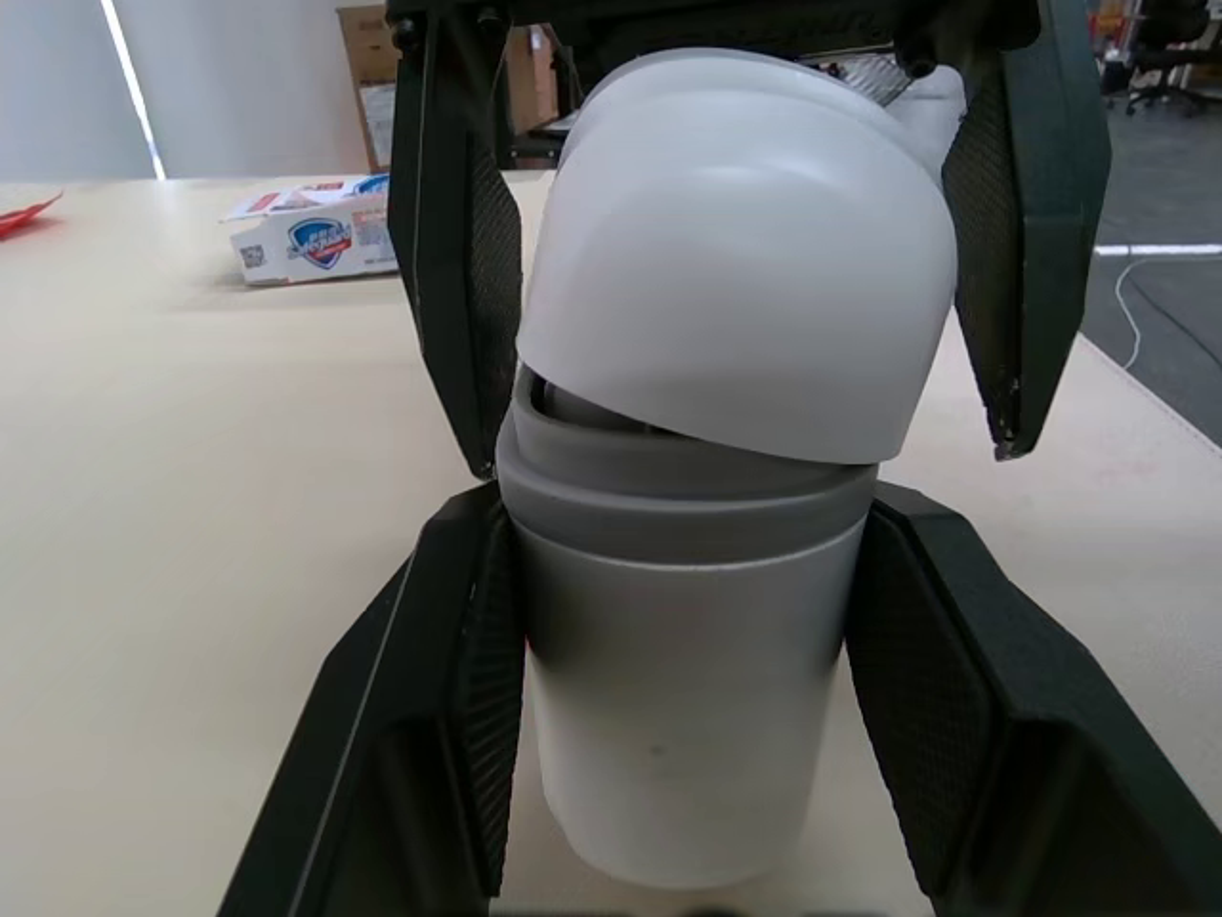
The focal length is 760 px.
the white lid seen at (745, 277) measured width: 3.9 cm
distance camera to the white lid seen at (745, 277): 6.6 cm
